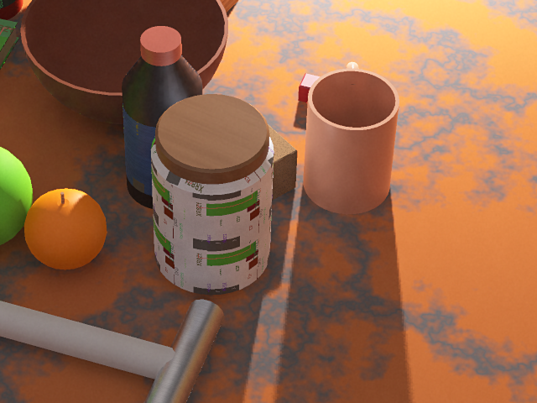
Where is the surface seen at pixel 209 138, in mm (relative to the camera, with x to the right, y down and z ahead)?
(-42, -45, 1155)

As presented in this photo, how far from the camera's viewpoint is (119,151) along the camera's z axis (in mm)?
1332

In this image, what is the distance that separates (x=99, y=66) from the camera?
55.00 inches

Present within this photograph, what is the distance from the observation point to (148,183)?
1.269 m

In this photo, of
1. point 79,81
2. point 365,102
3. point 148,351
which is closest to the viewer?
point 148,351

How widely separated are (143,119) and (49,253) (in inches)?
4.77

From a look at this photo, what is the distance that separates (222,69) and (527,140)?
0.870ft

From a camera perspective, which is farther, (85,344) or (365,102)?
(365,102)

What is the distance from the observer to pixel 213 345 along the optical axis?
1.195 m

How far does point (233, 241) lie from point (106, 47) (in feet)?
0.981

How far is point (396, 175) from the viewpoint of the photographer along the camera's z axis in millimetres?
1321

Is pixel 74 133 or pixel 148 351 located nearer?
pixel 148 351

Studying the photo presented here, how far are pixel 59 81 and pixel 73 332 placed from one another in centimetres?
22.2

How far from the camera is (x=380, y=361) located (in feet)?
3.900

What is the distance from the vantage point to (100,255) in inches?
49.33

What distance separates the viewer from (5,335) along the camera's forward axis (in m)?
1.182

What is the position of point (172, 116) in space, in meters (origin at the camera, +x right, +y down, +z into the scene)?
(-0.068, -0.061, 1.169)
